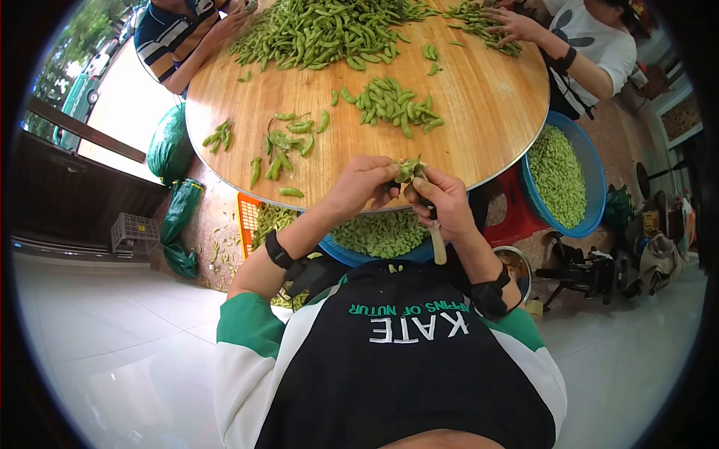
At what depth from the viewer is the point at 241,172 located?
0.433 m

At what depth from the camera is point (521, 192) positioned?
2.133 feet

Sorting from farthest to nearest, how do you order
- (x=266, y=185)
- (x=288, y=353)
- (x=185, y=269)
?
1. (x=185, y=269)
2. (x=266, y=185)
3. (x=288, y=353)

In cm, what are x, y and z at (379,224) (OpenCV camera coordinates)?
(4.1, 1.9, 60.3)

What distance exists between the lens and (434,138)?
410mm

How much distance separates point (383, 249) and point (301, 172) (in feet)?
0.939

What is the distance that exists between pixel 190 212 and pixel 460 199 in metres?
1.659

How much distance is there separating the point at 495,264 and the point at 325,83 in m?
0.493

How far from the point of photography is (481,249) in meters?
0.310

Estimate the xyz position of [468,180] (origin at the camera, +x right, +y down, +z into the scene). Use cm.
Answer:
(19.6, -6.8, 39.4)

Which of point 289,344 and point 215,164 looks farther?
point 215,164

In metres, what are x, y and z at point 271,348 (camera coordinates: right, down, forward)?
(-0.099, 0.143, 0.206)

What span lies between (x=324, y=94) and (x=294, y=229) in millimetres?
314

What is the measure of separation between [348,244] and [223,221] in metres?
1.098

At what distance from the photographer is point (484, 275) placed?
0.317 m

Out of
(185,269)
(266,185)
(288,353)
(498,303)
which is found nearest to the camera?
(288,353)

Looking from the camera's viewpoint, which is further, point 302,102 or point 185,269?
point 185,269

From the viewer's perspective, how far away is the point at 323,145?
1.403ft

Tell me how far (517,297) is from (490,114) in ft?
1.227

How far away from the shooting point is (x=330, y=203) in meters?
0.291

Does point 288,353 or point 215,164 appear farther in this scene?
point 215,164

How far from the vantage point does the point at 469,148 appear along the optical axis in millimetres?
400

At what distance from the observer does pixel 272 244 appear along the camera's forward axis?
310mm
